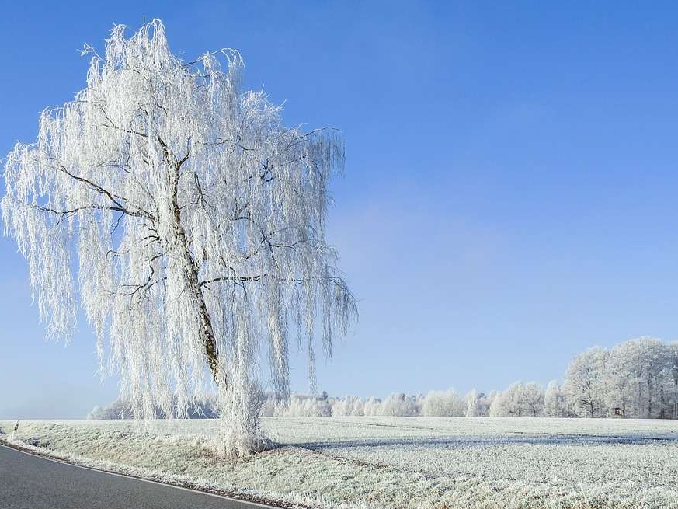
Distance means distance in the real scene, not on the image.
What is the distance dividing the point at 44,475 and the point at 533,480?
1047 cm

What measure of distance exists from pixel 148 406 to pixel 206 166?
653 cm

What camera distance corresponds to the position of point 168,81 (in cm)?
1608

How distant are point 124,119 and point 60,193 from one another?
3.14 meters

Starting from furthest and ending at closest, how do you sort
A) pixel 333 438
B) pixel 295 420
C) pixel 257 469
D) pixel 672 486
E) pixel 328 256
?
pixel 295 420 → pixel 333 438 → pixel 328 256 → pixel 257 469 → pixel 672 486

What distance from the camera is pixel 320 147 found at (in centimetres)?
1819

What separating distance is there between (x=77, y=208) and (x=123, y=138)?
2520 mm

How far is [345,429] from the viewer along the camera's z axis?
3003 centimetres

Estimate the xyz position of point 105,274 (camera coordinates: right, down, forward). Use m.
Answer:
(-6.29, 0.54, 17.19)

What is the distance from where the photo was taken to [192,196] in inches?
636

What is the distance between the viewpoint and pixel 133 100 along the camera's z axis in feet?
52.8

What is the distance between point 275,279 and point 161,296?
2.94 meters

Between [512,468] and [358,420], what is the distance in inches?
1101

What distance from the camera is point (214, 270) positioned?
627 inches

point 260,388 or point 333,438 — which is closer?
point 260,388

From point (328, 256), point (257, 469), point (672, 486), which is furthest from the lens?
point (328, 256)

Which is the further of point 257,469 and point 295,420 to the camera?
point 295,420

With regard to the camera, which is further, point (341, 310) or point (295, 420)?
point (295, 420)

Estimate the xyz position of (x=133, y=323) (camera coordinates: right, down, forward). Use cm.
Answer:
(-553, 186, 1722)

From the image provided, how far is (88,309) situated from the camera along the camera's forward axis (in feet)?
56.5

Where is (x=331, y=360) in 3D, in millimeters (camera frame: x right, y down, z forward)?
(-230, 2843, 17664)

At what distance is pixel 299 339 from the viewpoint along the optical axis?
1716cm

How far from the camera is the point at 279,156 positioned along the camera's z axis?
56.6 ft
